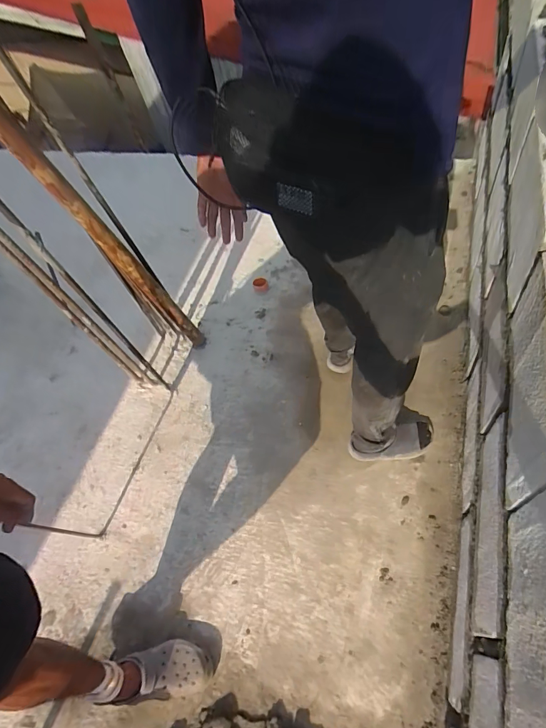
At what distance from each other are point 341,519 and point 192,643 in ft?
1.542

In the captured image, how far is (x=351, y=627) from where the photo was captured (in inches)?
34.87

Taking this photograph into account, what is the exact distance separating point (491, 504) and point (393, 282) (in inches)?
17.61

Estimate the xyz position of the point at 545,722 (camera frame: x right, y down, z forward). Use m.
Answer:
(0.289, 0.382, 0.345)

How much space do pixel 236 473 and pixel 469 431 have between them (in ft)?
2.210

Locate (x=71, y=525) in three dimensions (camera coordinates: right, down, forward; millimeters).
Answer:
(-579, 484, 1200)

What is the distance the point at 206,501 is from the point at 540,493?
2.941 feet

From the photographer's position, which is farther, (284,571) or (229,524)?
(229,524)

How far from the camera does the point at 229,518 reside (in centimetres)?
110.8

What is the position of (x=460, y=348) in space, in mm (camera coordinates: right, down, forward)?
(603, -39, 1234)

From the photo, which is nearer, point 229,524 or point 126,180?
point 229,524

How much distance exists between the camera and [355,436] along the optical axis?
1075mm

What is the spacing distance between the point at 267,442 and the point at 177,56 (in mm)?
892

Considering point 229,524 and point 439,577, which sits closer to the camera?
point 439,577

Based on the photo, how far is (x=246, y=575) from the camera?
1016 millimetres

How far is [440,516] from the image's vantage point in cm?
98.0

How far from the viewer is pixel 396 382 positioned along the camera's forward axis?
830mm

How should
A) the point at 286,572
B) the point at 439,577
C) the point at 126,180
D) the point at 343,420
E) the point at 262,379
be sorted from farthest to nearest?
the point at 126,180, the point at 262,379, the point at 343,420, the point at 286,572, the point at 439,577

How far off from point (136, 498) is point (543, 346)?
1107mm

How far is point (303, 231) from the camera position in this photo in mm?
621

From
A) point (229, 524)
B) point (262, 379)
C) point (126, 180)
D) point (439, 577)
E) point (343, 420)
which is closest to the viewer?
point (439, 577)

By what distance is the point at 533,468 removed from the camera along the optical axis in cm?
51.1

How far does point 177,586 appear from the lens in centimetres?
104.0
